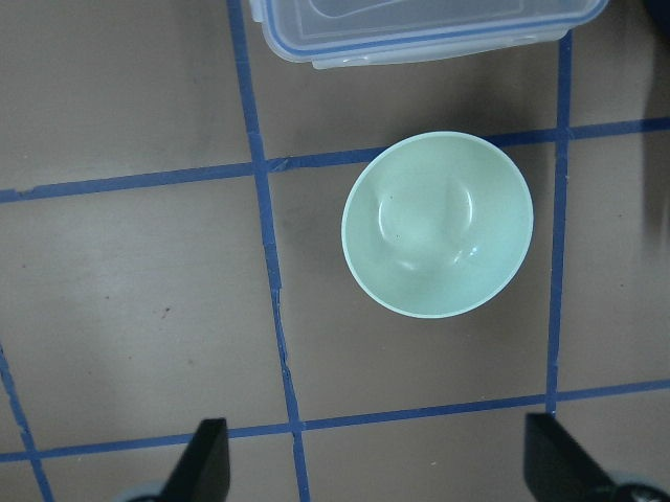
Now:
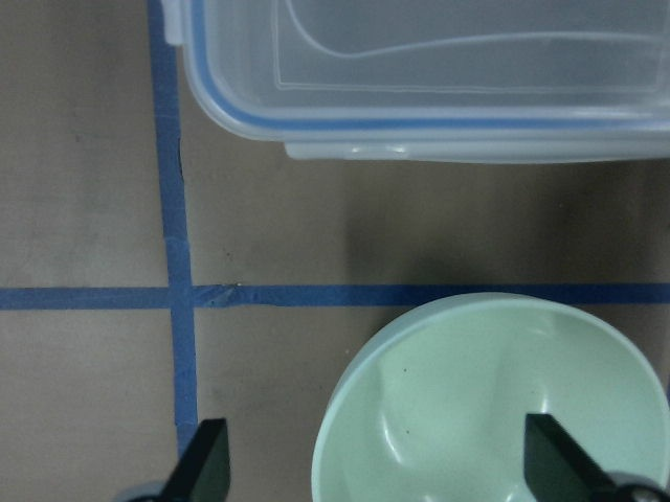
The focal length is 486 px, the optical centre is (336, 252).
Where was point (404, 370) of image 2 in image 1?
[391, 197]
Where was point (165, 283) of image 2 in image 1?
[250, 160]
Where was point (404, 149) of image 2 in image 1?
[368, 57]
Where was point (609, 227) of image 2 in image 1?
[503, 98]
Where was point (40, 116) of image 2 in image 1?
[174, 70]
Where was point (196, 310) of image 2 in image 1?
[268, 174]
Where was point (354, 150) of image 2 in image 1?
[344, 60]
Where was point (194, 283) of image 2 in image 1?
[266, 158]
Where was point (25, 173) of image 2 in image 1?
[168, 103]
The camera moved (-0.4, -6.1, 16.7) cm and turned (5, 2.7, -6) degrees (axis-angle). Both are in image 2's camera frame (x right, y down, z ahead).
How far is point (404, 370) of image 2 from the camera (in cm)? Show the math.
Same point in image 1: (391, 197)
Lens distortion: small
Corrected for the turn = (391, 197) rotated by (-5, -2.7, 6) degrees = (371, 245)
Shift in y = 245 - 370 = -125 px
Pixels from centre = 245 - 252 = -7 px
Depth = (focal length * move down - pixels from centre * move ahead) / shift = (486 * (-6.1) - (-7) * 16.7) / (-125) = (-2964.6 - (-116.9)) / (-125) = -2847.7 / (-125) = 22.8 cm
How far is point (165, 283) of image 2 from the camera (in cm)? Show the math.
Same point in image 1: (250, 160)
Lens distortion: small
Corrected for the turn = (250, 160) rotated by (-5, -2.7, 6) degrees = (235, 193)
Shift in y = 193 - 283 = -90 px
Pixels from centre = 193 - 252 = -59 px
Depth = (focal length * move down - pixels from centre * move ahead) / shift = (486 * (-6.1) - (-59) * 16.7) / (-90) = (-2964.6 - (-985.3)) / (-90) = -1979.3 / (-90) = 22.0 cm
